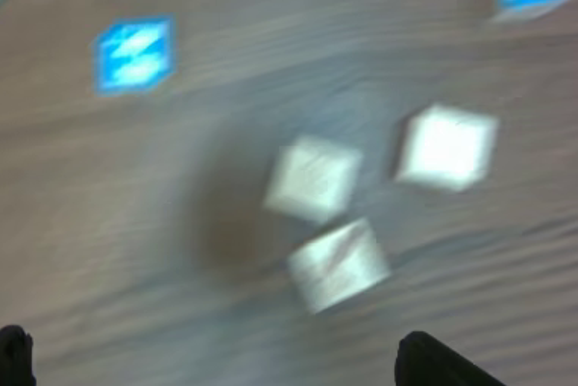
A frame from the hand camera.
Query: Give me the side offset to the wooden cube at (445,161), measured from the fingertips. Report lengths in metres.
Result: 0.098 m right
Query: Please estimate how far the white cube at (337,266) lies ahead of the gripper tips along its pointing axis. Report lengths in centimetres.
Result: 11.6 cm
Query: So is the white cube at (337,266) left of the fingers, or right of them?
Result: Right
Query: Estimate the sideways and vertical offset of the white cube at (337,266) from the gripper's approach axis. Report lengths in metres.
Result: 0.050 m right, 0.061 m down
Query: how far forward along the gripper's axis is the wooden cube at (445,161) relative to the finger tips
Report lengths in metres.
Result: 0.133 m
